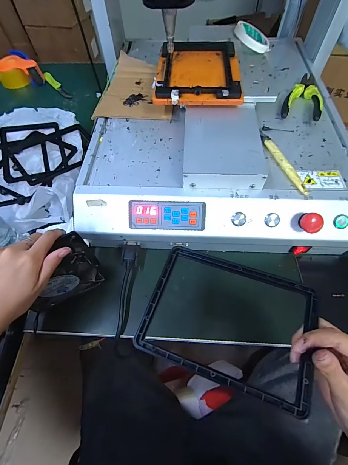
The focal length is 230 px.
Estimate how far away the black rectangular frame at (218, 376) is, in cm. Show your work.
Opposite edges: (145, 308), (313, 381)
True size parallel to the image plane ~ 18.5 cm
Size in pixels = sqrt((313 - 145)**2 + (381 - 308)**2) = 183 px
Distance from the camera = focal length * true size / size in pixels = 230 * 18.5 / 183 = 23.3 cm
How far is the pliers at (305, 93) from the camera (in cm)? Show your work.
Opposite edges: (312, 76), (312, 119)
True size parallel to the image plane ~ 8.4 cm
Size in pixels = 119 - 76 = 43 px
Distance from the camera = focal length * true size / size in pixels = 230 * 8.4 / 43 = 44.9 cm
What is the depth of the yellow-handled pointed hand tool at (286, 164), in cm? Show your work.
Opposite edges: (259, 131), (308, 196)
True size parallel to the image plane ~ 13.0 cm
Size in pixels = sqrt((308 - 259)**2 + (196 - 131)**2) = 81 px
Distance from the camera = focal length * true size / size in pixels = 230 * 13.0 / 81 = 36.9 cm
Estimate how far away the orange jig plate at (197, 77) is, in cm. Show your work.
Opposite edges: (156, 73), (240, 73)
True size parallel to the image plane ~ 15.7 cm
Size in pixels = 240 - 156 = 84 px
Distance from the camera = focal length * true size / size in pixels = 230 * 15.7 / 84 = 43.0 cm
